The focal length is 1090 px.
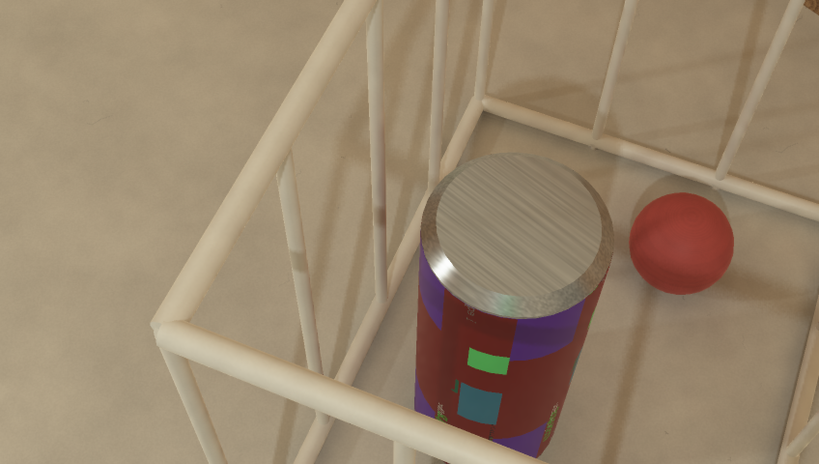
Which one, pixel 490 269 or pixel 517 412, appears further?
pixel 517 412

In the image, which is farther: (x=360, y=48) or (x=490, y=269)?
(x=360, y=48)

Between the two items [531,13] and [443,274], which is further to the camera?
[531,13]

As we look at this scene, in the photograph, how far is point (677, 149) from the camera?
475 millimetres

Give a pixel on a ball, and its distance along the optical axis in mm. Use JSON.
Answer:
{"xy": [681, 244], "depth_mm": 407}

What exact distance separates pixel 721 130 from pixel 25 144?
303mm

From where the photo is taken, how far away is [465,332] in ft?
0.990

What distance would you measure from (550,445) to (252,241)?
146 mm

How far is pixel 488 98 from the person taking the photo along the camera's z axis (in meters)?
0.479

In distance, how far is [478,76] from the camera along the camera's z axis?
0.465 meters

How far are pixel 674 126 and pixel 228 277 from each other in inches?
8.06

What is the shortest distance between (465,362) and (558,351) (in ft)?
0.089

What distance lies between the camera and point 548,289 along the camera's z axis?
0.937 ft

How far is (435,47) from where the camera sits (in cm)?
37.5

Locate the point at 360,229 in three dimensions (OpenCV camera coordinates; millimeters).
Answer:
(-20, -1, 452)

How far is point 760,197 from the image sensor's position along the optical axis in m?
0.455

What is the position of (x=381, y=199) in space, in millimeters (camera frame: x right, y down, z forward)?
(-9, -11, 363)

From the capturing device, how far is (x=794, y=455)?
393mm
